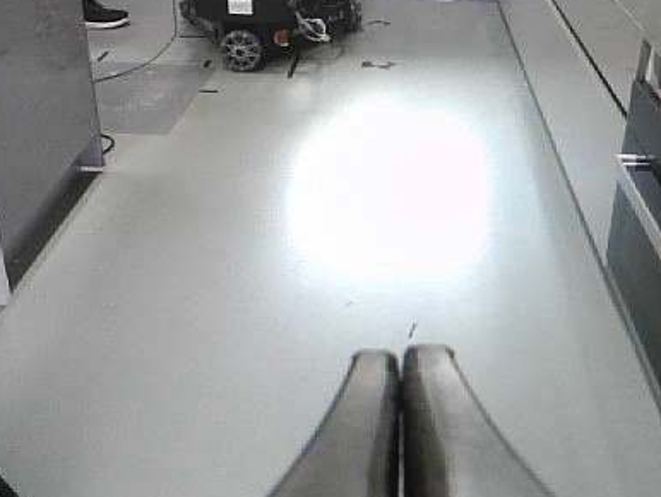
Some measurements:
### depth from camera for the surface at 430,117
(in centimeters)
~259.4 cm.

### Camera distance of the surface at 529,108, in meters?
~2.641 m.

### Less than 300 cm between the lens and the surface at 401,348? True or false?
True.

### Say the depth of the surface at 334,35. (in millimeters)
~3247 mm.

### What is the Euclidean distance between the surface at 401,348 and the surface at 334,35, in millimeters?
~1928 mm.

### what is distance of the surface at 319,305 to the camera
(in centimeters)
~174.2 cm.

